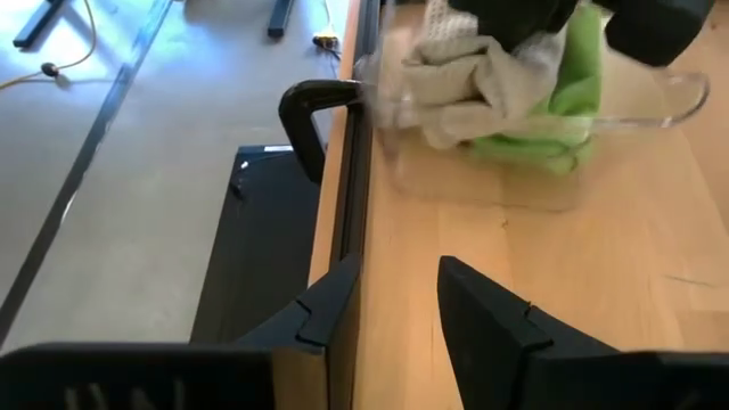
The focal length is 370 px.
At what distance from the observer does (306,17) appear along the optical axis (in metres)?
1.689

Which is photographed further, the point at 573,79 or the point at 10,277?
the point at 10,277

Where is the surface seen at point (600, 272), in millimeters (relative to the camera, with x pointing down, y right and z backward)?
(41, 150, -235)

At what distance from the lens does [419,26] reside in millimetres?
363

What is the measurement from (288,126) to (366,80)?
0.253 feet

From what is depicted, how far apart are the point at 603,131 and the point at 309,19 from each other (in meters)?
1.671

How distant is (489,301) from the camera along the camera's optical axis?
7.4 cm

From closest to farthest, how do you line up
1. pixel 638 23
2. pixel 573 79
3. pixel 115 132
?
pixel 638 23 < pixel 573 79 < pixel 115 132

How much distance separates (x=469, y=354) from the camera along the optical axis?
7.9cm

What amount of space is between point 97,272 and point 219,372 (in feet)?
4.732

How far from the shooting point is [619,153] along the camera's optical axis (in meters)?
0.275

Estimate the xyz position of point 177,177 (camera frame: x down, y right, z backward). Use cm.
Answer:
(-11.5, -68.9, -132.7)

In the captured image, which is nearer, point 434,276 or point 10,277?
point 434,276

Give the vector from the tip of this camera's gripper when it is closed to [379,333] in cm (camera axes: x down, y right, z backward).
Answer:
(5.9, -0.2, -12.2)

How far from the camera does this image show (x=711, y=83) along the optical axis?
29.6 centimetres

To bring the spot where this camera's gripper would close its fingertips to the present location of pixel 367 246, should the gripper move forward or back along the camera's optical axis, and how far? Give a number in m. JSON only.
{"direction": "forward", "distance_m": 0.151}

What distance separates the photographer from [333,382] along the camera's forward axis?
65 mm

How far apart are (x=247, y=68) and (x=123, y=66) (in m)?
0.603

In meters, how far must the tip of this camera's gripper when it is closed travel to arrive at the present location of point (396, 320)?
0.135

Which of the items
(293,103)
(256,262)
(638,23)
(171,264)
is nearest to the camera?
(638,23)

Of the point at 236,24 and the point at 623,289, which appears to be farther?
the point at 236,24

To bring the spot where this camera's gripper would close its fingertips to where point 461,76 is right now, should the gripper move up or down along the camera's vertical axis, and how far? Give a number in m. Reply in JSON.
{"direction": "up", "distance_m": 0.109}

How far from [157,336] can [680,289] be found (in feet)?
3.939

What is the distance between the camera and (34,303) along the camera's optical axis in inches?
45.19

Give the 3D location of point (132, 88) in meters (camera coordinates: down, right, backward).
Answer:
(-0.522, -1.017, -1.579)

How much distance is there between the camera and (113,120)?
149.6 cm

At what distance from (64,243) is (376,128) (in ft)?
4.635
